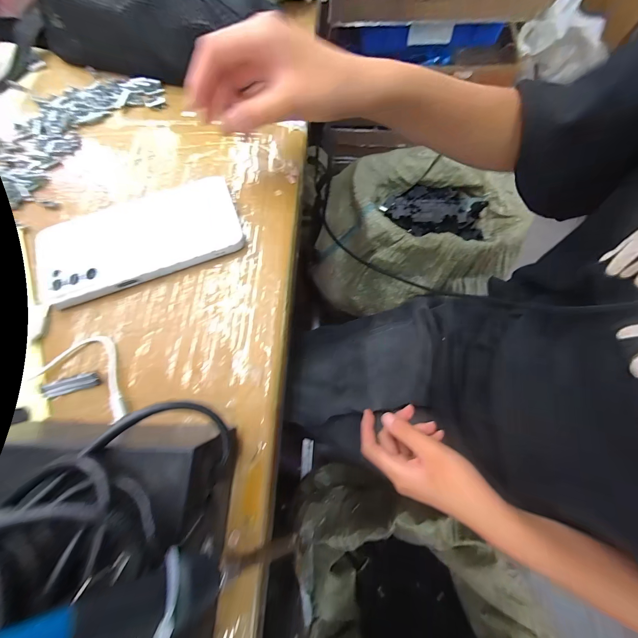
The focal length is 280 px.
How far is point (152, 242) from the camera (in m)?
0.239
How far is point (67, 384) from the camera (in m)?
0.205
